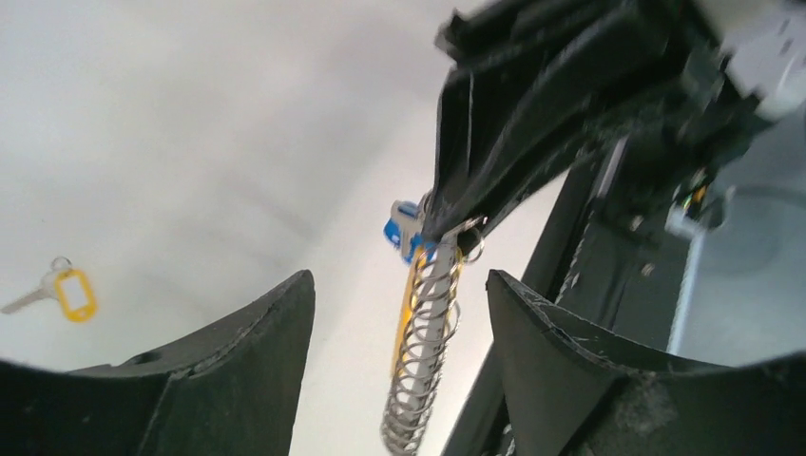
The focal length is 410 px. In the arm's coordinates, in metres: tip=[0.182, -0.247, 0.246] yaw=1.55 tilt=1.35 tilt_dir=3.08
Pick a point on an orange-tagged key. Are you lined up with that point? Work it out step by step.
Orange-tagged key: at (74, 290)
Going straight down, the gripper lands at: (363, 370)
Gap right in the image: about -0.249 m
Gap up in the image: about 0.061 m
Image right, in the arm's axes = (cos(yaw), sin(yaw)) = (cos(1.55), sin(1.55)) = (0.021, 1.000)
Image up, in the arm's axes = (-sin(yaw), cos(yaw)) = (-1.000, 0.021)
Move = gap right * image right + gap up * image up = -0.249 * (0.021, 1.000) + 0.061 * (-1.000, 0.021) = (-0.066, -0.248) m
Goal = tip + move = (0.182, -0.247) + (-0.066, -0.248) = (0.116, -0.495) m
Distance to move = sqrt((-0.066)^2 + (-0.248)^2) = 0.257 m
Lined up (within 0.02 m)? 0.257 >= 0.02, so no
